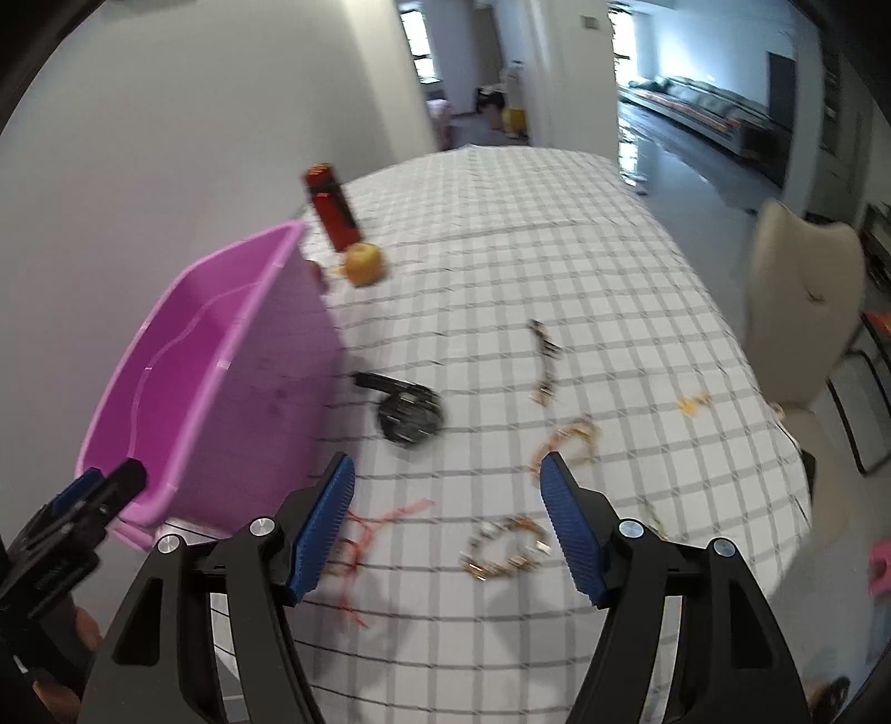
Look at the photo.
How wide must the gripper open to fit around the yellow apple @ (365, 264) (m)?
0.071 m.
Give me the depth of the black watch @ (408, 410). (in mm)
324 mm.
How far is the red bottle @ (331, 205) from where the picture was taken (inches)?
22.1 in.
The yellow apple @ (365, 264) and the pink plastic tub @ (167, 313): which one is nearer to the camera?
The pink plastic tub.
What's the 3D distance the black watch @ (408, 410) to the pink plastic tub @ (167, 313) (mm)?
374 mm.
